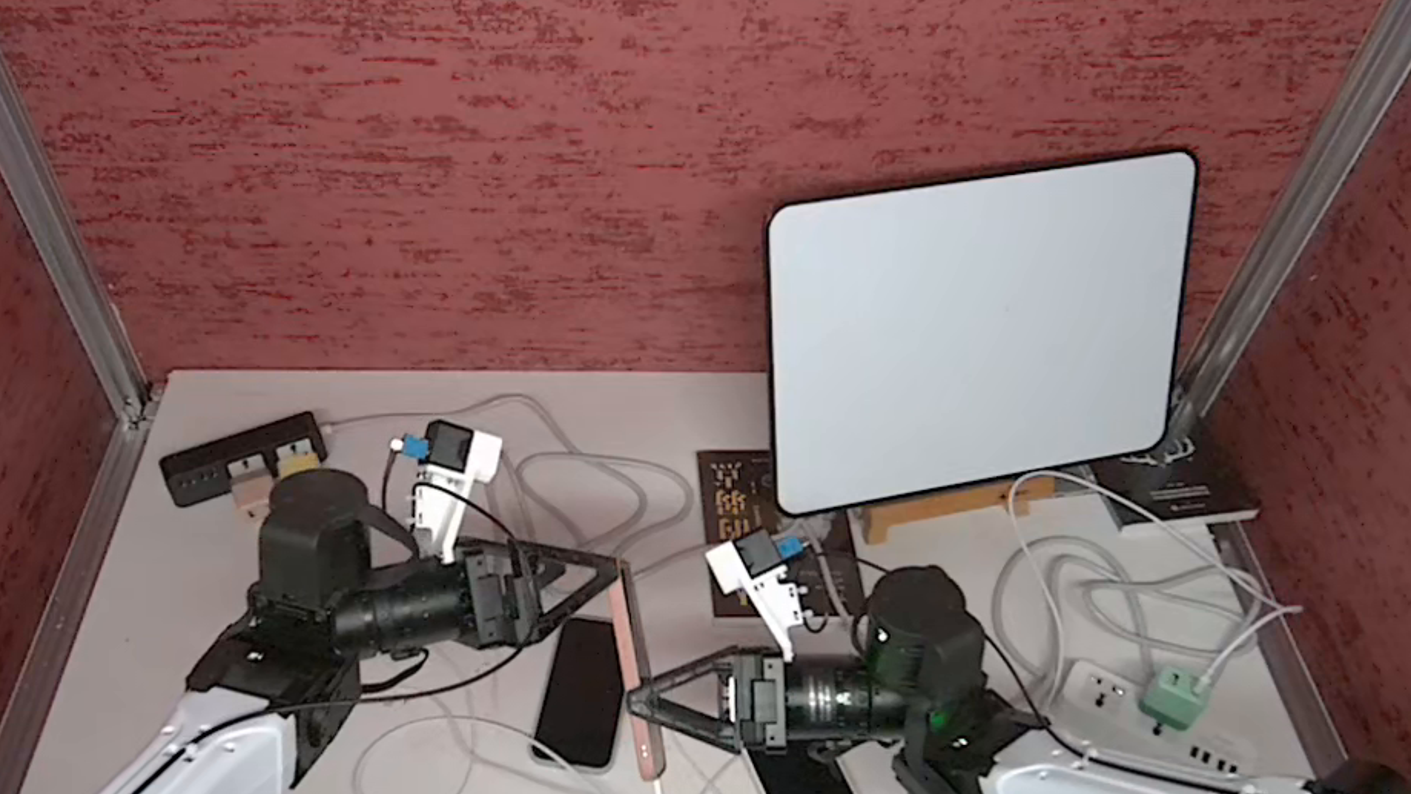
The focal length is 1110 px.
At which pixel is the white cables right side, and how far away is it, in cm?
(1080, 549), 111.2 cm
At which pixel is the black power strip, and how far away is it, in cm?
(200, 473), 111.5 cm
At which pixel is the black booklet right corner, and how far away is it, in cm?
(1181, 483), 114.3 cm
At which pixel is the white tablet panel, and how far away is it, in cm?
(1044, 309), 104.3 cm
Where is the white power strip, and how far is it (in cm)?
(1089, 699), 96.6 cm
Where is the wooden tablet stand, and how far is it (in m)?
(877, 522), 1.081 m
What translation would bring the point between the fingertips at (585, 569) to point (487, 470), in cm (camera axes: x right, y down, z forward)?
-6.4, -6.8, -4.4
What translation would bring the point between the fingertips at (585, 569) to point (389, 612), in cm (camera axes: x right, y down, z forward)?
-12.0, 2.1, -8.3
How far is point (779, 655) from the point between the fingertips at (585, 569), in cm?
15.1
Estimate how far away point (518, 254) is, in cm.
113.0
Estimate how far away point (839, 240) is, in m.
0.94
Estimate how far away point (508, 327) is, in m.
1.21
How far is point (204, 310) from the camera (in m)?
1.19
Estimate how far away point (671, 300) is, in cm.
117.8
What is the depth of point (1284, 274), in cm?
111.1
